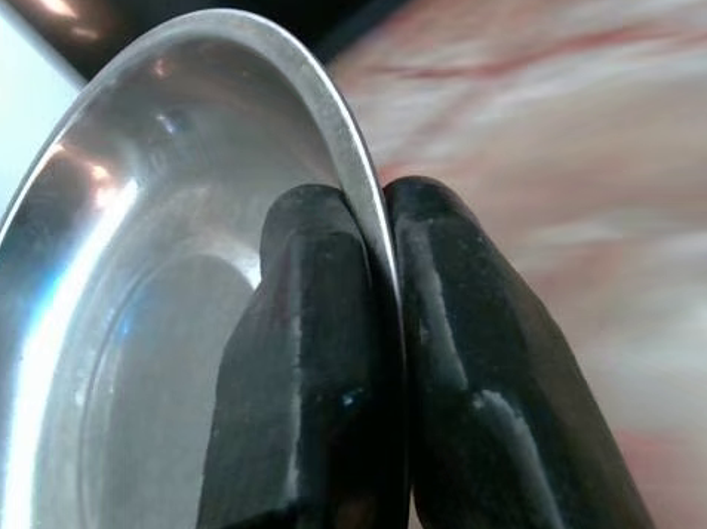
**Am I right that pixel 655,55 is closer to the camera than pixel 65,513, or not? Return a boolean.**
false

**Give the depth of pixel 107,89 relative to the camera. (Unit: inches) Roughly is fine.**
7 inches

**how far behind pixel 254,157, depth-wise, is pixel 25,468 in inches? Roughly is fine.**
2 inches

**How far does pixel 655,55 sit from pixel 107,89 in inches? Roughly is fine.**
11 inches

**What's the depth to pixel 51,511 in inches? Roughly is fine.**
7 inches

**Can you measure pixel 254,157 to pixel 25,468 in inches? Roughly is fine.**
5 inches

**How far does the camera sit from pixel 24,237 in inches? Roughly is fine.**
8 inches

